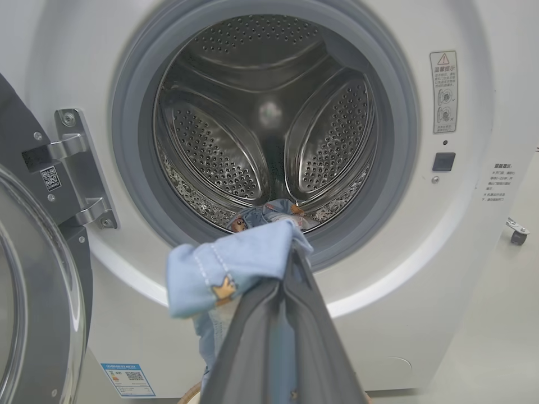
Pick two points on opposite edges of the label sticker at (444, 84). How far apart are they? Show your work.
Physical size ~ 8.0 cm
Opposite edges: (443, 51), (446, 131)
Size in the image = sqrt((446 - 443)**2 + (131 - 51)**2) = 80 px
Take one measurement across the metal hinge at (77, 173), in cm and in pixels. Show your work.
Physical size ~ 11.7 cm
Opposite edges: (58, 110), (93, 222)
Size in the image = sqrt((93 - 58)**2 + (222 - 110)**2) = 117 px
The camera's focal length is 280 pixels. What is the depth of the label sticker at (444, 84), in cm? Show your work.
Depth = focal length * physical size / size in the image = 280 * 8.0 / 80 = 28.0 cm
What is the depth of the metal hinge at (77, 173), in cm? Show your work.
Depth = focal length * physical size / size in the image = 280 * 11.7 / 117 = 28.0 cm
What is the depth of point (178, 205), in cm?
38.8
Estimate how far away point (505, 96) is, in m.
0.267
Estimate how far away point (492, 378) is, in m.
0.613
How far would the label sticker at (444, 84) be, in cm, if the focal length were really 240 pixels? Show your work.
Depth = focal length * physical size / size in the image = 240 * 8.0 / 80 = 24.0 cm
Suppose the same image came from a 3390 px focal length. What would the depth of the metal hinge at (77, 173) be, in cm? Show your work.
Depth = focal length * physical size / size in the image = 3390 * 11.7 / 117 = 339.0 cm
